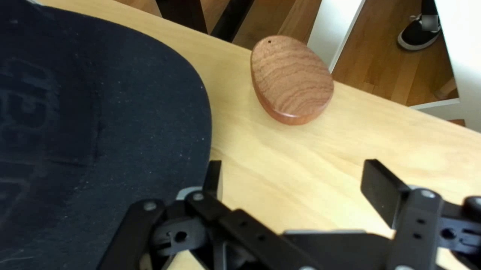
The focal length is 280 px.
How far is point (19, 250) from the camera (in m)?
0.145
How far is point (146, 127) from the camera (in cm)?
16.8
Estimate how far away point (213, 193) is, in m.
0.126
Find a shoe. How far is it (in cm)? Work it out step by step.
Location: (416, 38)
Edge pixels: (406, 27), (432, 44)
Size in the image = √((432 − 406)² + (44 − 27)²) = 31 px
Actual size ≈ 12.7 cm
Distance from the camera = focal length × actual size / size in the image = 280 × 12.7 / 31 = 114.7 cm
